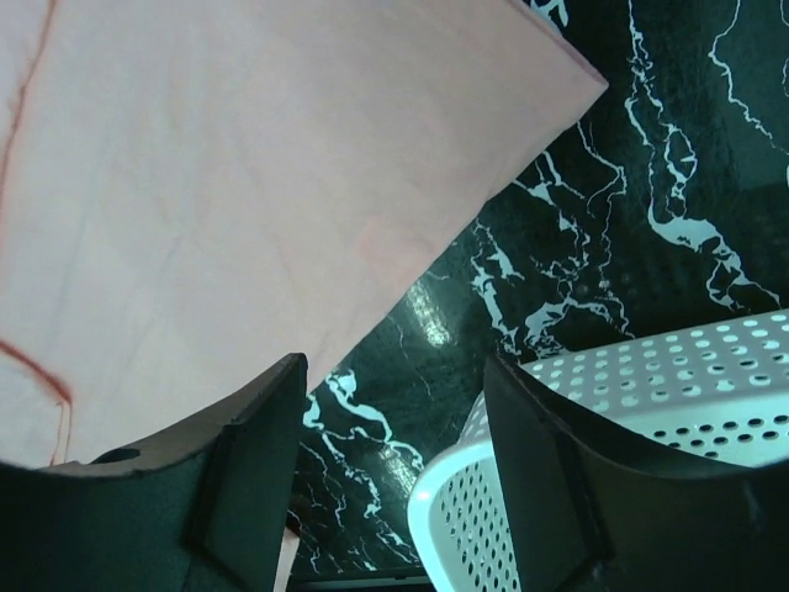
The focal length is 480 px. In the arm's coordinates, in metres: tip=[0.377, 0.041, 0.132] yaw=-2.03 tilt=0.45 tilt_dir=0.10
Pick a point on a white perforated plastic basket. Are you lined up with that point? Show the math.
White perforated plastic basket: pixel (703, 389)
Going straight down, the gripper lands at: (453, 232)
Error right in the image ~ 0.108 m
Error up in the image ~ -0.029 m
Image right, in the arm's axes = (cos(yaw), sin(yaw)) = (cos(-2.03), sin(-2.03)) = (-0.443, -0.896)
Image up, in the arm's axes = (-sin(yaw), cos(yaw)) = (0.896, -0.443)
Move = error right * image right + error up * image up = 0.108 * (-0.443, -0.896) + (-0.029) * (0.896, -0.443) = (-0.074, -0.084) m
Target = tip + move = (0.377, 0.041) + (-0.074, -0.084) = (0.303, -0.043) m
Length of the move = sqrt((-0.074)**2 + (-0.084)**2) = 0.112 m
Lined up (within 0.02 m)? 0.112 >= 0.02, so no
